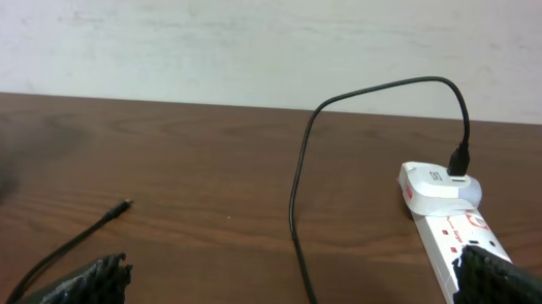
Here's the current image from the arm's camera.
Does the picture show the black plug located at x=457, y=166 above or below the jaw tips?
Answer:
above
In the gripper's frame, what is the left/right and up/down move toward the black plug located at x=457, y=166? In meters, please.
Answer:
0.182 right; 0.078 down
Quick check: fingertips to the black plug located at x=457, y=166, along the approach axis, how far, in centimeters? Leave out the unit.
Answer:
24.4
